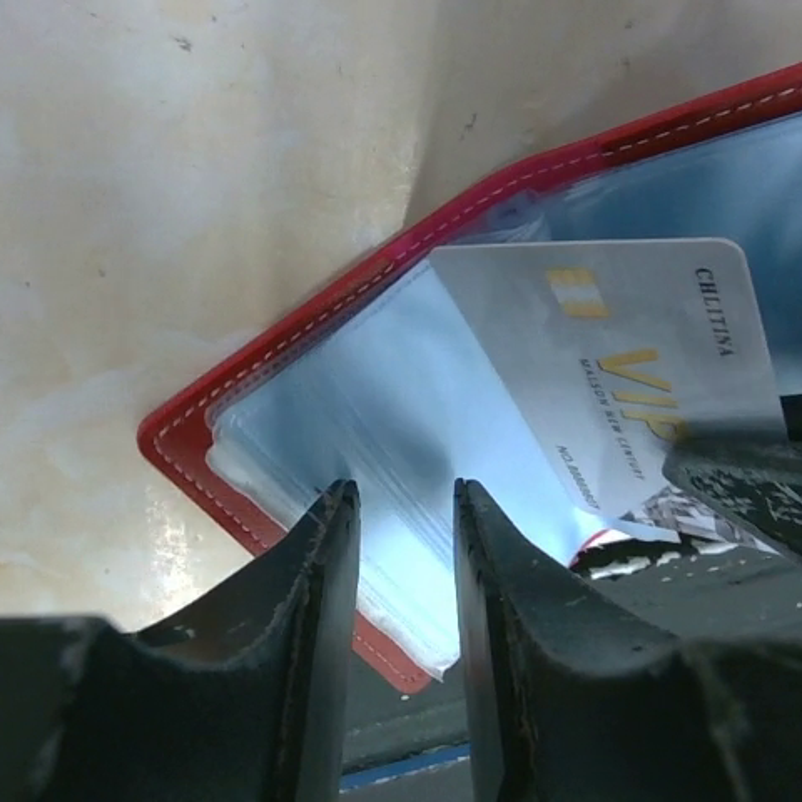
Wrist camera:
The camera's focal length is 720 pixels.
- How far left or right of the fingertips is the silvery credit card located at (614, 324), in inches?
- 1.4 in to the right
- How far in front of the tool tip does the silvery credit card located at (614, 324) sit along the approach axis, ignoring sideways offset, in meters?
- About 0.007 m
